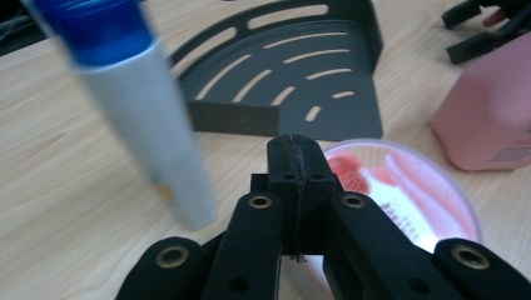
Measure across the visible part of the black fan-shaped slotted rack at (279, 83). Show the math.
Actual size ≈ 21.9 cm
Edges: (184, 70), (372, 70)
Size in the image = 372 - 184 = 188 px
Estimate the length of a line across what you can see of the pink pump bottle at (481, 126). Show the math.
Actual size ≈ 9.0 cm
Edges: (481, 58), (481, 169)
Size in the image = 169 - 58 = 111 px
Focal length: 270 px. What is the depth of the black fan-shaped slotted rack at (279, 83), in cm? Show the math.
Depth = focal length · actual size / size in the image = 270 · 21.9 / 188 = 31.5 cm
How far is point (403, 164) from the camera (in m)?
0.162
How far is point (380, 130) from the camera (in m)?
0.263
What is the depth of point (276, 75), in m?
0.318
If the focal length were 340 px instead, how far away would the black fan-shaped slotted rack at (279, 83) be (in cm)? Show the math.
Depth = focal length · actual size / size in the image = 340 · 21.9 / 188 = 39.6 cm
